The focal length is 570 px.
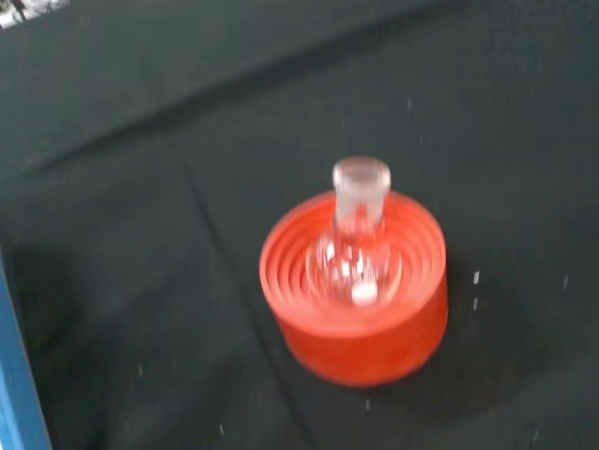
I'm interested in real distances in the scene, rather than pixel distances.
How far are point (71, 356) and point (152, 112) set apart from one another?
24.0 centimetres

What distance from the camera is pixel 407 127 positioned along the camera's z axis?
1.388 feet

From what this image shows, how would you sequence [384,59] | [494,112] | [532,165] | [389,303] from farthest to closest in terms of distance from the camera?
[384,59] → [494,112] → [532,165] → [389,303]

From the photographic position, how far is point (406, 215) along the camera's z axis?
11.87 inches

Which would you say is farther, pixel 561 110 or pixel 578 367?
pixel 561 110

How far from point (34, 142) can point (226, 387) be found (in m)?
0.318

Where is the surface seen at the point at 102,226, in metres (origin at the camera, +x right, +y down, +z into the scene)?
(-0.142, 0.000, 0.410)

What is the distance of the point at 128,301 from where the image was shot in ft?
1.172

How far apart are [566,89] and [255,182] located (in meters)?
0.233

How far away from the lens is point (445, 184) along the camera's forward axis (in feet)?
1.234

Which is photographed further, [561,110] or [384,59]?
[384,59]

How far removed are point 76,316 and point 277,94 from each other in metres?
0.241

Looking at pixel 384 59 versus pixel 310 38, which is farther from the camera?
pixel 310 38

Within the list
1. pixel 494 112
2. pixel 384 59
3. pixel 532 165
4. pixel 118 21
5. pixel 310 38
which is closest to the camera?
pixel 532 165

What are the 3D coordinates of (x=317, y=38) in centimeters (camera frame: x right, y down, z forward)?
(1.4, -17.3, 53.1)

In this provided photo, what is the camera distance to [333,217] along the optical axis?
0.934ft

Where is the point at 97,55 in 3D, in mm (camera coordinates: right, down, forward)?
(-209, -174, 590)

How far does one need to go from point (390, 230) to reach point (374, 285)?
37 millimetres

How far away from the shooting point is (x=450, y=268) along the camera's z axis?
0.329 metres

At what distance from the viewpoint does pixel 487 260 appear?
32.8 centimetres

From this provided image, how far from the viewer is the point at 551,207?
0.346 meters

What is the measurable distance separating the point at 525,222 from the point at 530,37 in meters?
0.203

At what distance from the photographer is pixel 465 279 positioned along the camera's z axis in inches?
12.66
